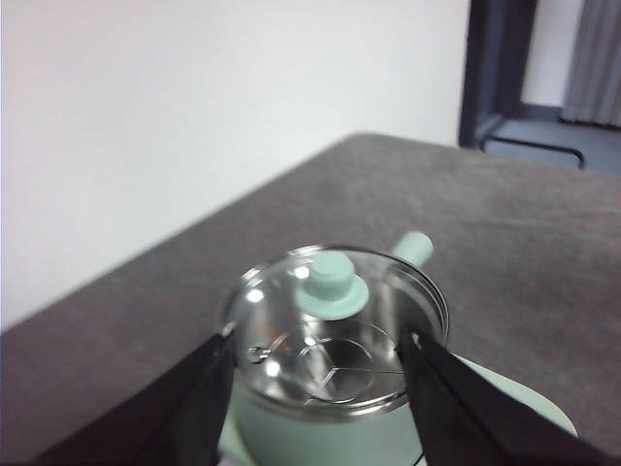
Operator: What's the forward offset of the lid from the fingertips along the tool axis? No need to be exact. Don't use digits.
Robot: fourteen centimetres
